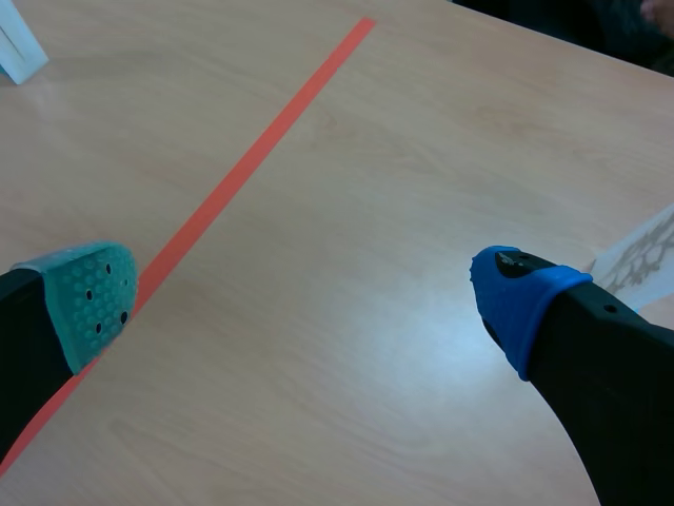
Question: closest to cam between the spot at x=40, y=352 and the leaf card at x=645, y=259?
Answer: the spot at x=40, y=352

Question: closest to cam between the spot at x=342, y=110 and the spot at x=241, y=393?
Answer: the spot at x=241, y=393

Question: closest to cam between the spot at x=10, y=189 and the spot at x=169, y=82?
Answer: the spot at x=10, y=189

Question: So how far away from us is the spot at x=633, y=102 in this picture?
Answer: 489 mm

